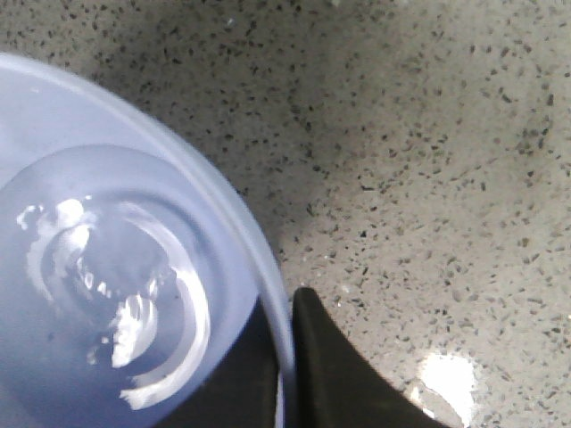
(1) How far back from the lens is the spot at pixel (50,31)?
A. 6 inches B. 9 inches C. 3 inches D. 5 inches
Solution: A.
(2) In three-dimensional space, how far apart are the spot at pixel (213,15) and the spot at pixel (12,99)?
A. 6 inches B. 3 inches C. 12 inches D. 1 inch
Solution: B.
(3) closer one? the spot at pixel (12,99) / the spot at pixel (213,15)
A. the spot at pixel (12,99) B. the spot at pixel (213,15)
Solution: A.
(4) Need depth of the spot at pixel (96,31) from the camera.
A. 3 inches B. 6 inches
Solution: B.
